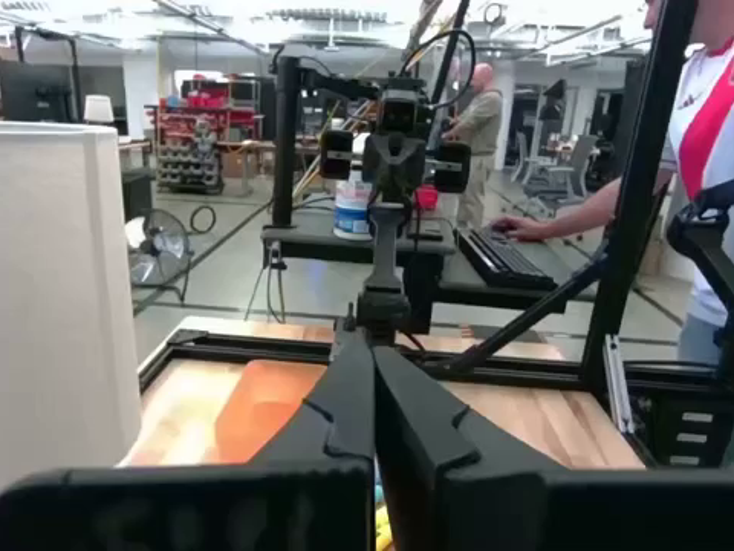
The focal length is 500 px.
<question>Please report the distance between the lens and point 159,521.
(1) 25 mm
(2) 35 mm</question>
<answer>2</answer>
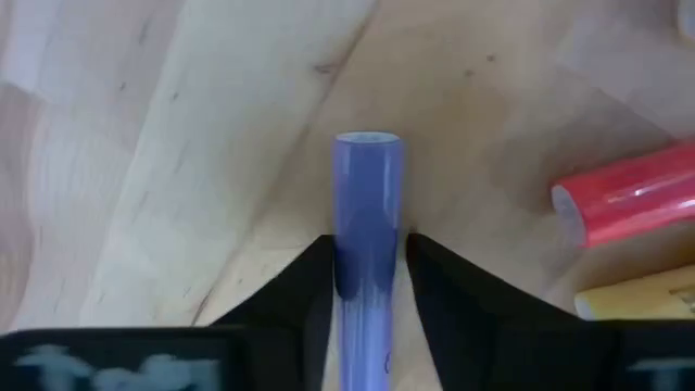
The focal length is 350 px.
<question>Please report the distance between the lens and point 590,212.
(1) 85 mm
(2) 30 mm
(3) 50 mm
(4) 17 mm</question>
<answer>1</answer>
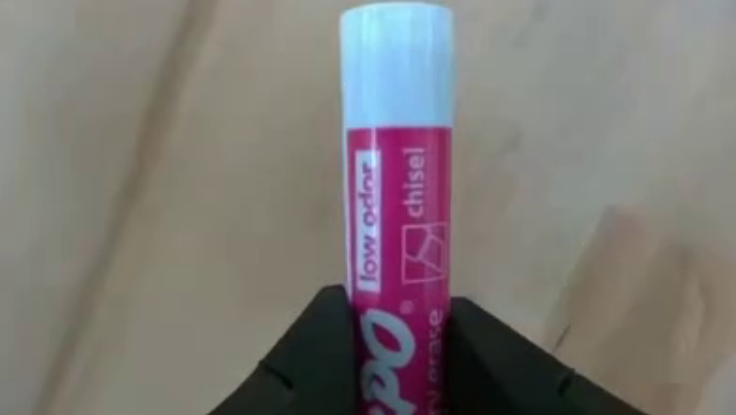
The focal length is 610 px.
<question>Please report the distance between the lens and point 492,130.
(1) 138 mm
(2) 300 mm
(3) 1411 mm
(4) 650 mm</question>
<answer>1</answer>
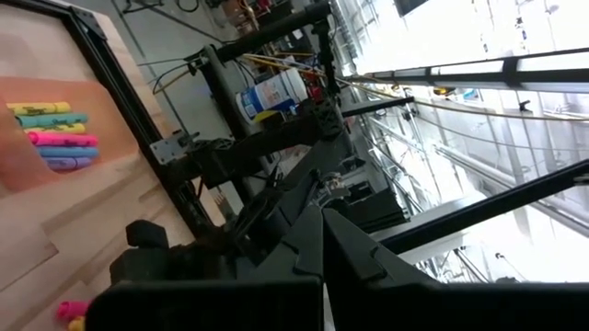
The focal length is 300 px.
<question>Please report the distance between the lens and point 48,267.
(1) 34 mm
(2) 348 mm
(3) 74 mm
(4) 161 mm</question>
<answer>2</answer>
